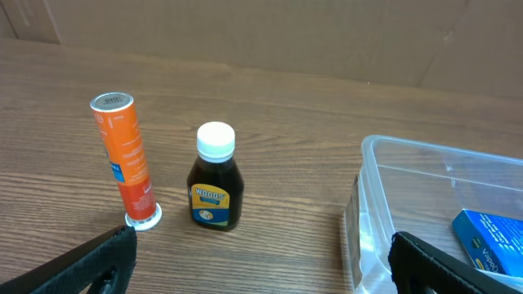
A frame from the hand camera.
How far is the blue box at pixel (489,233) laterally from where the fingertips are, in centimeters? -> right by 22.4 cm
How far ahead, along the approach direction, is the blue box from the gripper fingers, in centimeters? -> 12.5 cm
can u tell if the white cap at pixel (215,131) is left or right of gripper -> left
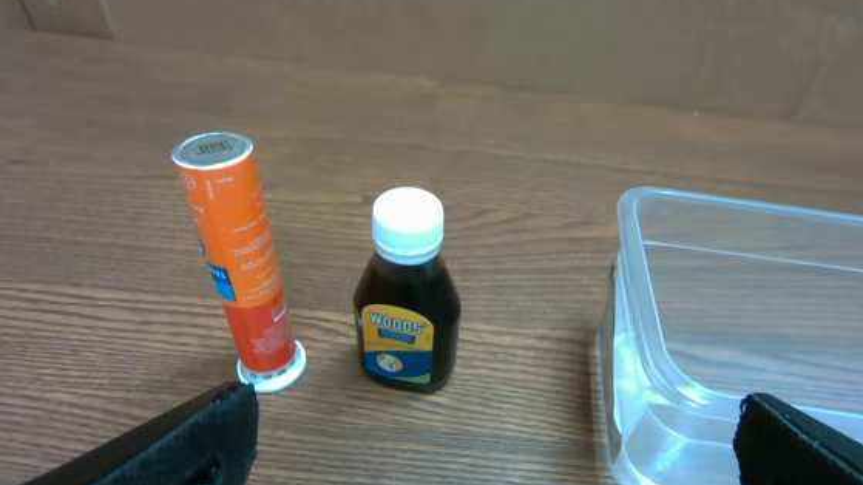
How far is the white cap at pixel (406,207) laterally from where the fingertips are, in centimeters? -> left by 3.6 cm
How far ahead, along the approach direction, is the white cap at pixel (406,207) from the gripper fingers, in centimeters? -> 12.1 cm
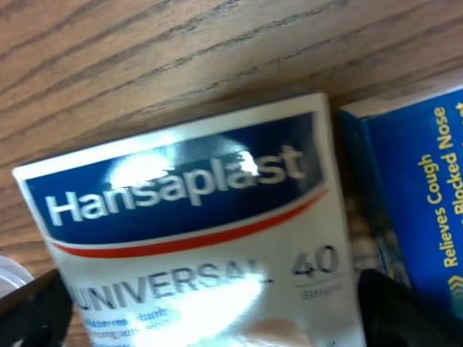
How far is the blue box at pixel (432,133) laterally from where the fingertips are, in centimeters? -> right by 5.0 cm
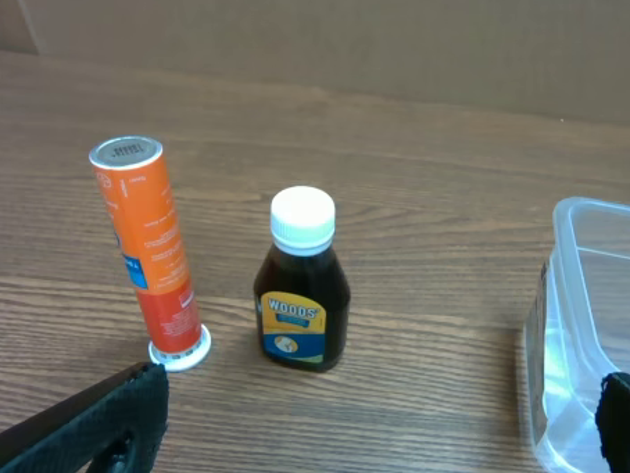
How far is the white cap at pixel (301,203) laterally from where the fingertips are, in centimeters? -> left by 3.6 cm
